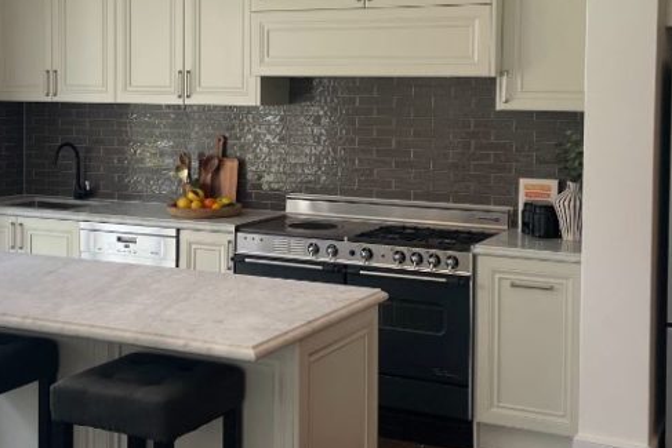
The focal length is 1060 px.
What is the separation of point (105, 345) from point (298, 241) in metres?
1.65

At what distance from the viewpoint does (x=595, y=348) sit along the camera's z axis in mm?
4089

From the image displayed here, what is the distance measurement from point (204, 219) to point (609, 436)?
2091 mm

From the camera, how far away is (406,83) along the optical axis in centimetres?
510

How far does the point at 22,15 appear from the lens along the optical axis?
558 centimetres

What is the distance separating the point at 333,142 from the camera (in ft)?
17.3

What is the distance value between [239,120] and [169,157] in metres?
0.49

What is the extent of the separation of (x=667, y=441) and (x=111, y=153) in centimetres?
327

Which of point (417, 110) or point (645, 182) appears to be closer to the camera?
point (645, 182)

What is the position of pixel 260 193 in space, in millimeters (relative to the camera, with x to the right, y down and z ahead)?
(-395, -158, 5493)

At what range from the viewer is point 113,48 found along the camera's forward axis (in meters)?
5.37

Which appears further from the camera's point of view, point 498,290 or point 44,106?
point 44,106

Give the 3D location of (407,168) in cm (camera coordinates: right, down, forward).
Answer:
(34, -27, 514)

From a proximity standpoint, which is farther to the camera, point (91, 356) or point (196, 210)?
point (196, 210)

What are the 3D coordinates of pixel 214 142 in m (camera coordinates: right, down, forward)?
(-0.65, -0.43, 5.59)

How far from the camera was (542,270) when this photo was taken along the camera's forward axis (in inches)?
171

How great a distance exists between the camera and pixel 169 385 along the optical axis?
8.86 ft

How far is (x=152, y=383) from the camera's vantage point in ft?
8.96

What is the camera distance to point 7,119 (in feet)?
19.6

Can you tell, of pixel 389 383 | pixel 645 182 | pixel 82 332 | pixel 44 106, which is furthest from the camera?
pixel 44 106

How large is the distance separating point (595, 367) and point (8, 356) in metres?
2.19

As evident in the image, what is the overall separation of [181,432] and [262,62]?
265 cm

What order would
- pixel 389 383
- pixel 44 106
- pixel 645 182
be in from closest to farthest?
1. pixel 645 182
2. pixel 389 383
3. pixel 44 106
